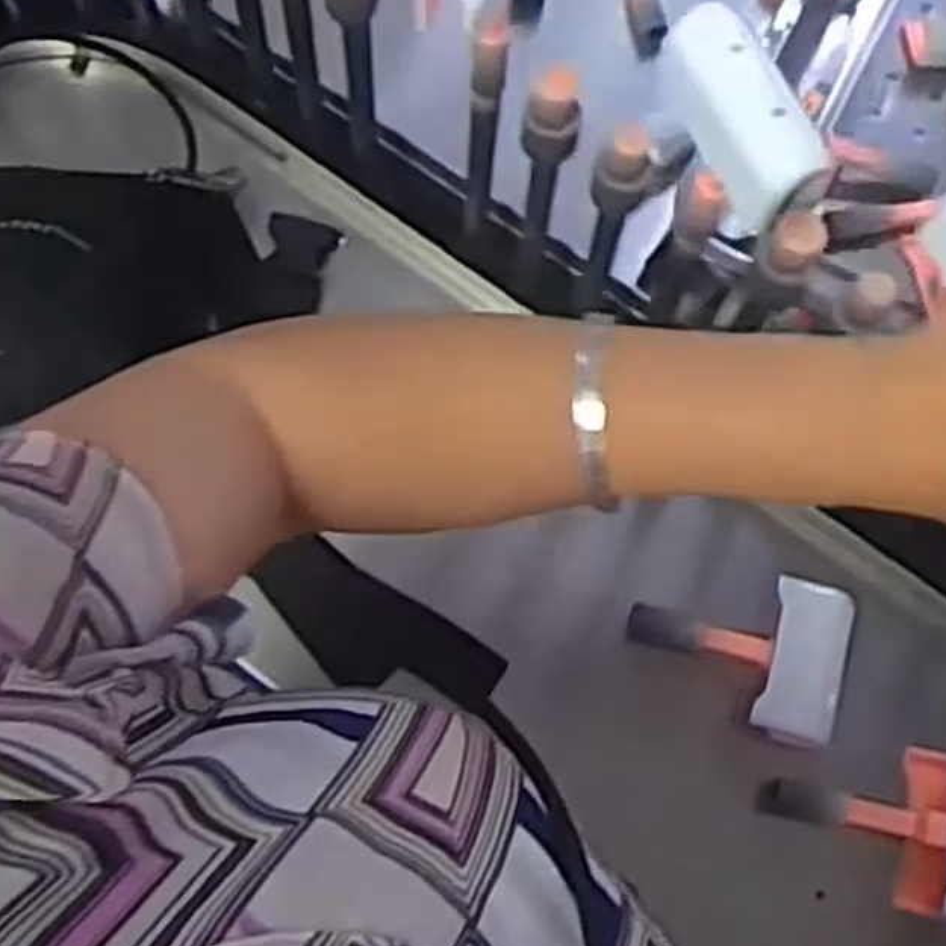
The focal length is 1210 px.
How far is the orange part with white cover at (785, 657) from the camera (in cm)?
59.7
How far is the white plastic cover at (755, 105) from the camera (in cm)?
43.1
